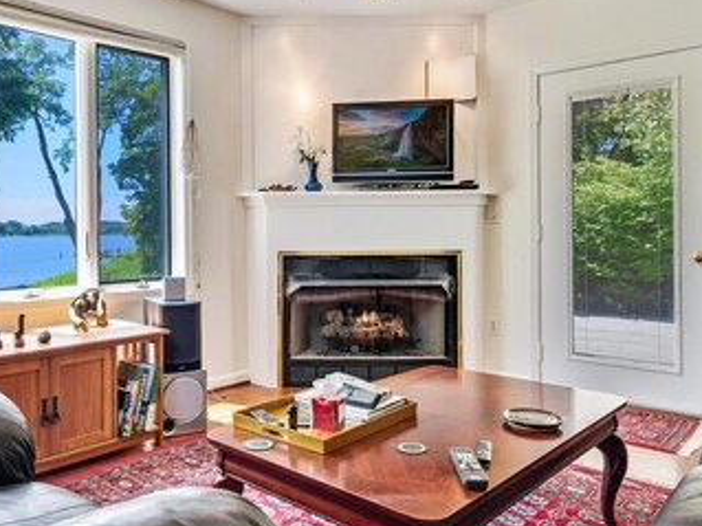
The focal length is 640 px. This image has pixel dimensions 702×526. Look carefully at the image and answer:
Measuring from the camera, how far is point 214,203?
13.5 feet

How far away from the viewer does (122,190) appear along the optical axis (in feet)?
12.0

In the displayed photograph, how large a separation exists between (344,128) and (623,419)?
2385 mm

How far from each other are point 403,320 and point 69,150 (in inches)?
95.1

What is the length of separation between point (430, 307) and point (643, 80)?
72.6 inches

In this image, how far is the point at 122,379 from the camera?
3.01m

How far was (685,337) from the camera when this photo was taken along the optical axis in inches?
154

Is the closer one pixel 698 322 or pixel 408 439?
pixel 408 439

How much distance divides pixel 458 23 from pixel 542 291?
1.88 metres

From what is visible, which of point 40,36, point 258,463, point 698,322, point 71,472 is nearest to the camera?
point 258,463

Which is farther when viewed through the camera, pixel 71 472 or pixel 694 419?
pixel 694 419

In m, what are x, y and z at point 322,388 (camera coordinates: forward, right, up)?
(2.07, -0.10, -0.40)

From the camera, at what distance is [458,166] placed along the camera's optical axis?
4476 millimetres

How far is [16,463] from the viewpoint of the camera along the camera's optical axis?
1548mm

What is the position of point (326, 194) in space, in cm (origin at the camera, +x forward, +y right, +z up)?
(416, -18, 44)

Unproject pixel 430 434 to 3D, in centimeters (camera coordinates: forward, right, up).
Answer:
(198, 22, -51)

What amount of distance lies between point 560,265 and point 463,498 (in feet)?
9.71

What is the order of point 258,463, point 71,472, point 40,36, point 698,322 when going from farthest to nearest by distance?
point 698,322 > point 40,36 > point 71,472 > point 258,463

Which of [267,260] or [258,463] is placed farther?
[267,260]

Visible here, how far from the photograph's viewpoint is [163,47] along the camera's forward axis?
12.2ft

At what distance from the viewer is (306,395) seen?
2047mm

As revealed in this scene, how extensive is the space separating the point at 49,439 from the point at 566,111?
11.5 ft

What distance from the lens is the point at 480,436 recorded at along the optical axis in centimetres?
198
